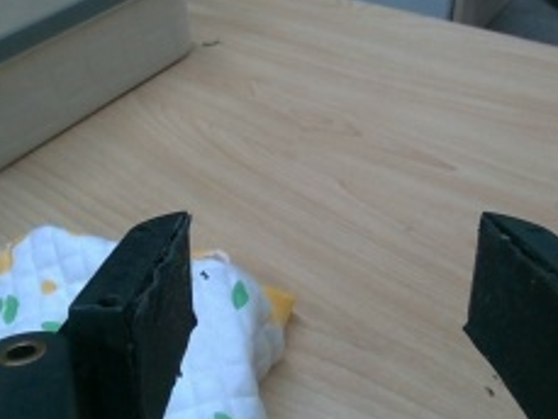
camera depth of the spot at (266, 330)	22.2 centimetres
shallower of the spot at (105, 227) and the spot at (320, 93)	the spot at (105, 227)
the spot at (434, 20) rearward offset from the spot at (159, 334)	40.5 centimetres
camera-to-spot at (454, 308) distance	26.6 centimetres
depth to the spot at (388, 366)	24.7 centimetres
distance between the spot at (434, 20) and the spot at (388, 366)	35.4 centimetres
